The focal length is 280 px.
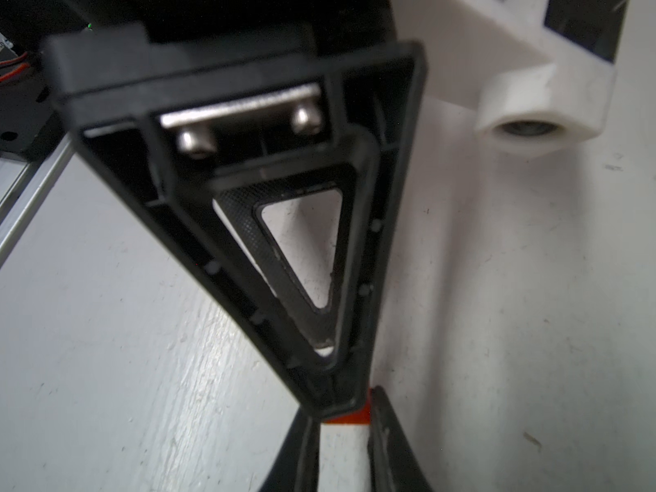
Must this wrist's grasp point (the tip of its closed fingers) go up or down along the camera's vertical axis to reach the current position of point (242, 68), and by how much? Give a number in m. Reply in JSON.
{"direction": "up", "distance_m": 0.078}

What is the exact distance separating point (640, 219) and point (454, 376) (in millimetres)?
142

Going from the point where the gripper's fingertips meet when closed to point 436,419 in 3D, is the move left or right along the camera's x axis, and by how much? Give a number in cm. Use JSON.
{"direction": "right", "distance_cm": 4.3}

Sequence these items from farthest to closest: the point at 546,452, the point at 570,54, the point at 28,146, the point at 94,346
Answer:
the point at 28,146 → the point at 94,346 → the point at 546,452 → the point at 570,54

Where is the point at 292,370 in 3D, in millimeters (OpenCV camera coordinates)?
(-9, 29, 70)

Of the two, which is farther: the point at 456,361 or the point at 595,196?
the point at 595,196

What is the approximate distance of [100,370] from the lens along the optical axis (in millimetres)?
143

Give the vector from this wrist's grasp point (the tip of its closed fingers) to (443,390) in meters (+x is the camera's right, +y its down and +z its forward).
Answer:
(0.048, 0.013, 0.032)

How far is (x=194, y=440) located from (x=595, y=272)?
21.6 cm

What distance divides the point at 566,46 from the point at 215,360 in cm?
17.3

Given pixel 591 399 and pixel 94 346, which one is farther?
pixel 94 346

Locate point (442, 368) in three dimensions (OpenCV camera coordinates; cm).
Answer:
(5.5, 5.5, 13.0)

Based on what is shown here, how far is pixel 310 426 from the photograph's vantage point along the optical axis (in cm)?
7.6

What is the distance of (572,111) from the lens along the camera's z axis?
0.078 meters

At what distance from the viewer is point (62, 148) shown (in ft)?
0.634

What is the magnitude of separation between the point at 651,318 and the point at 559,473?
3.48 inches

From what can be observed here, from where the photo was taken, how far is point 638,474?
11.1cm

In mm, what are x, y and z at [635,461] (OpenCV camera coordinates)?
(134, 87, 113)

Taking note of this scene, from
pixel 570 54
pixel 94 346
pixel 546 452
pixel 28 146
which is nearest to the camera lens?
pixel 570 54

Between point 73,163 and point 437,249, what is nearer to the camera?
point 437,249

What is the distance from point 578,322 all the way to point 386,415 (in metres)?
0.124

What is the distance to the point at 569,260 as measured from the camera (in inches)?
5.66

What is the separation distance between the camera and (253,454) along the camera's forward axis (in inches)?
4.92

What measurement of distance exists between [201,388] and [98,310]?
7.0 cm

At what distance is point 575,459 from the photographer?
4.51 inches

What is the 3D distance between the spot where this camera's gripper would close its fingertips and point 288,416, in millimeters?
47

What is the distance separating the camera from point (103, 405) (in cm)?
13.7
